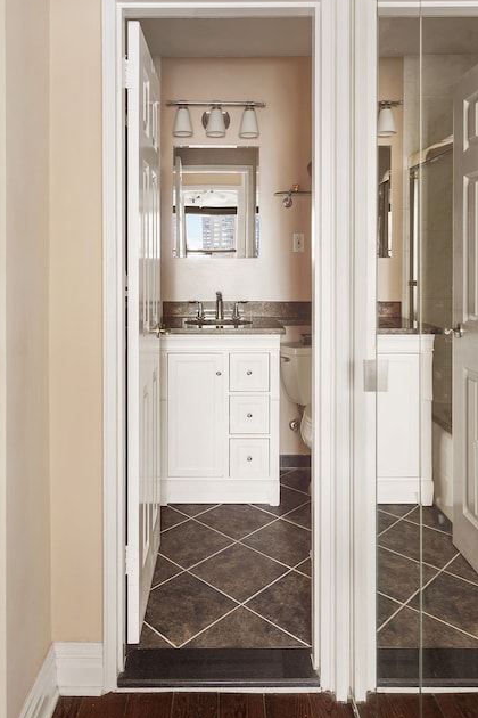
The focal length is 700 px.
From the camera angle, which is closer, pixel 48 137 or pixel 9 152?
pixel 9 152

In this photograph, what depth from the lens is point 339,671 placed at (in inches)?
87.8

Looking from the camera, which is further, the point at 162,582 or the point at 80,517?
the point at 162,582

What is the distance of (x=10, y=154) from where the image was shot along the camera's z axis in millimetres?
1727

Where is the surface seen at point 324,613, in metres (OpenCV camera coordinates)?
(0.27, 0.79, 2.25)

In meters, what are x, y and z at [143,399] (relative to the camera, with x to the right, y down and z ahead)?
(-0.34, 0.14, 2.47)

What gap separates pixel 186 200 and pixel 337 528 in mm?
2772

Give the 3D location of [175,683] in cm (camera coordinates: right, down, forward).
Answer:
(-20, 102, 227)

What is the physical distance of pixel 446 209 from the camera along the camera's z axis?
1207mm

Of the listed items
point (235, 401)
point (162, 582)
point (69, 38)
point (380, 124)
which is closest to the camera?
point (380, 124)

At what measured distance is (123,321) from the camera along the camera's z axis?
224cm

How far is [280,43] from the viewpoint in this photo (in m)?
4.01

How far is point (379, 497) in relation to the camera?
180cm

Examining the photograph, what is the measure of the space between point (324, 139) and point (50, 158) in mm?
859

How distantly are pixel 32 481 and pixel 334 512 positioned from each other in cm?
92

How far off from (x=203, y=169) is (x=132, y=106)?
7.38ft

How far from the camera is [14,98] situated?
1.74 m

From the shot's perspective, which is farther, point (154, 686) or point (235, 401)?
point (235, 401)

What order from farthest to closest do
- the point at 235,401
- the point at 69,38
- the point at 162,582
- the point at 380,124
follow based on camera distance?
the point at 235,401
the point at 162,582
the point at 69,38
the point at 380,124

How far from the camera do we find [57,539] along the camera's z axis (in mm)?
2226

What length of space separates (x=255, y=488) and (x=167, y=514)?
505 millimetres

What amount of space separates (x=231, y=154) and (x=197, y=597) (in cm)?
273

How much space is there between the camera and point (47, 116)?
209 centimetres
